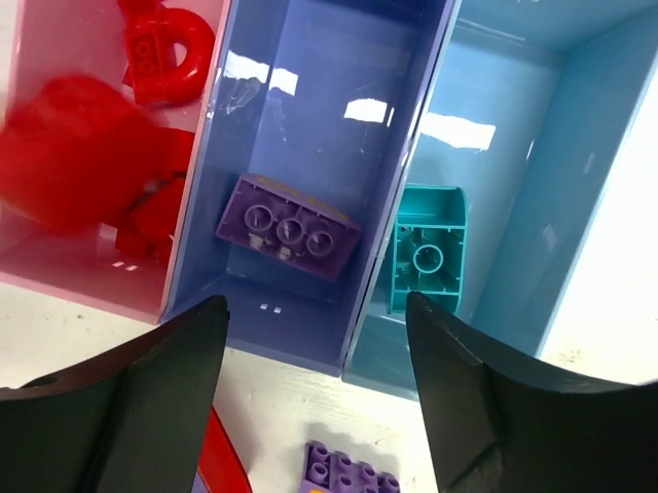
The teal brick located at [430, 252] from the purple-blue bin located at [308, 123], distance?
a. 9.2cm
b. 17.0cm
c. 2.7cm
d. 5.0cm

a

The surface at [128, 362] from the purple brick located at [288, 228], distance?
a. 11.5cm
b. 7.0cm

a

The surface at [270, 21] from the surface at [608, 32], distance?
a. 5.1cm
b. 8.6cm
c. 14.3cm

c

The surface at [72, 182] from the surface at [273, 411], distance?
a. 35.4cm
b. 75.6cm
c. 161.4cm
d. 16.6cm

d

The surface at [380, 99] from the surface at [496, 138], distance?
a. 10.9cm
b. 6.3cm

b

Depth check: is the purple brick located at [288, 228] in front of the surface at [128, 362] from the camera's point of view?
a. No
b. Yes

a

